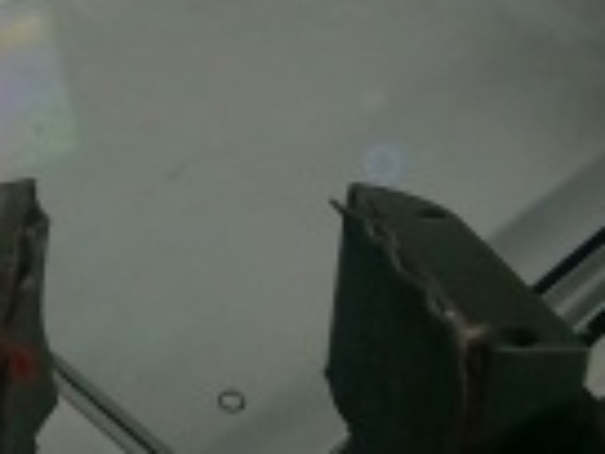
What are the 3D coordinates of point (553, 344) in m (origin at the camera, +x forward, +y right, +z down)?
(0.076, 0.018, 0.009)

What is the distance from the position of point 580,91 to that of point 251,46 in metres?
0.080

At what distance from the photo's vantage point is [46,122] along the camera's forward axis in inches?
7.00

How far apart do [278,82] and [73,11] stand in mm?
46

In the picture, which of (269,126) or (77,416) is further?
(269,126)

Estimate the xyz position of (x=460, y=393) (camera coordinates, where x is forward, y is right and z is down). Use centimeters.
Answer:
(7.7, 1.1, 1.3)

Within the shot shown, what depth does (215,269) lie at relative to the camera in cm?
17.0

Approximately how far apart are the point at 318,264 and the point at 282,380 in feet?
0.088

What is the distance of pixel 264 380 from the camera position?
0.519 feet

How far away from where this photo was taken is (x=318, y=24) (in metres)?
0.225

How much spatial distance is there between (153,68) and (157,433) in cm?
8.3

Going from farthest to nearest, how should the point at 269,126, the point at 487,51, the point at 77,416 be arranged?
the point at 487,51 > the point at 269,126 > the point at 77,416

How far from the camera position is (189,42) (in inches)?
8.14

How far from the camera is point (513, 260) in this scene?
7.71 inches

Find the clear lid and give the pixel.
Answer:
(229, 126)

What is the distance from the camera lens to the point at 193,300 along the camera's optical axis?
0.164m

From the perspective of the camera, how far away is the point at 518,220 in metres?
0.204
